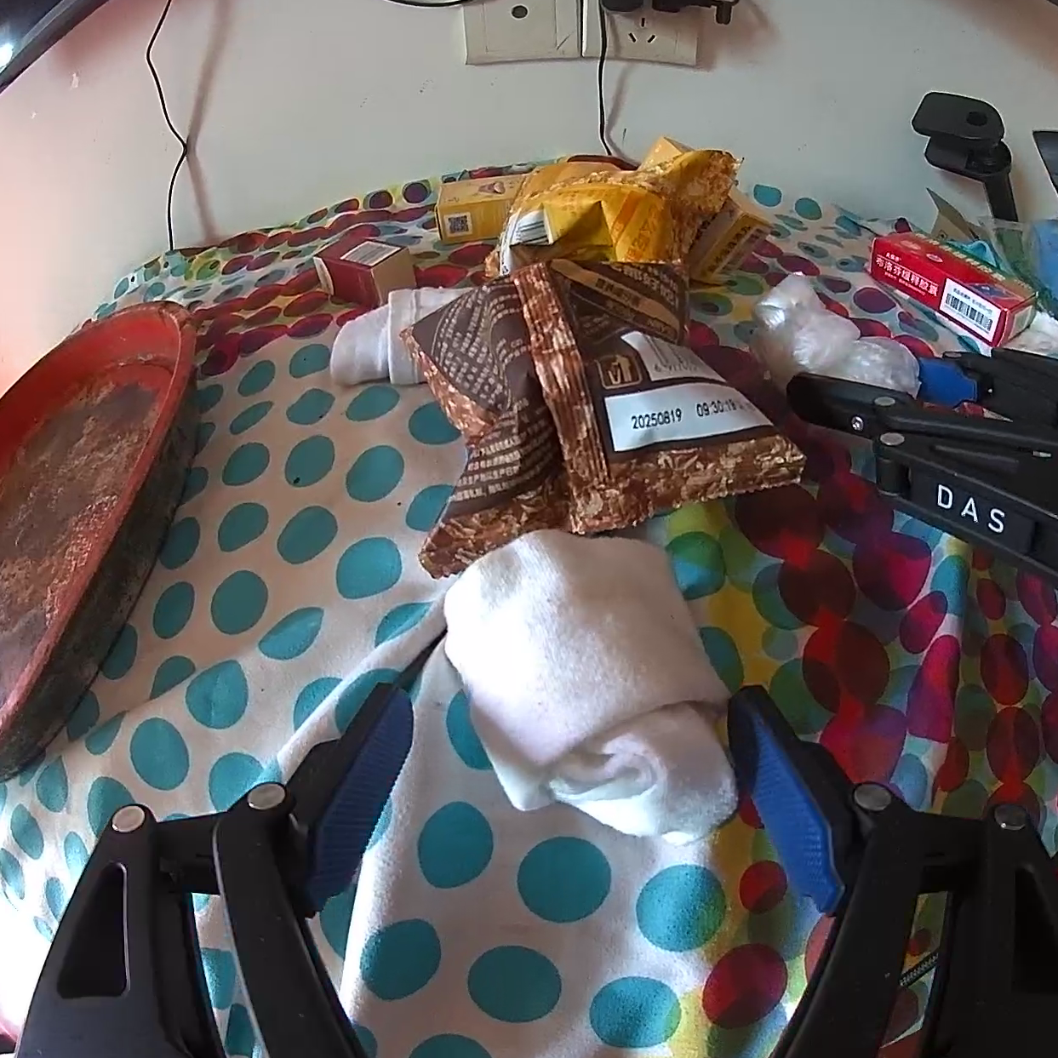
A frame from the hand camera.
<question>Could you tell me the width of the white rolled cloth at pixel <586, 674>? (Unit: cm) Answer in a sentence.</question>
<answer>The span of the white rolled cloth at pixel <586, 674> from edge to edge is 5.4 cm.</answer>
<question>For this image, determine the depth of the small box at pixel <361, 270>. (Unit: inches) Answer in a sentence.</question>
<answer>Seen from the camera, the small box at pixel <361, 270> lies at a depth of 9.3 in.</answer>
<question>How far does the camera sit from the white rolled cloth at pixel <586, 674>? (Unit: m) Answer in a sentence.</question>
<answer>The depth of the white rolled cloth at pixel <586, 674> is 0.102 m.</answer>
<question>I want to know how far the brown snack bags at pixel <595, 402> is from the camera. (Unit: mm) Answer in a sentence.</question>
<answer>From the viewpoint of this photo, the brown snack bags at pixel <595, 402> is 128 mm away.</answer>
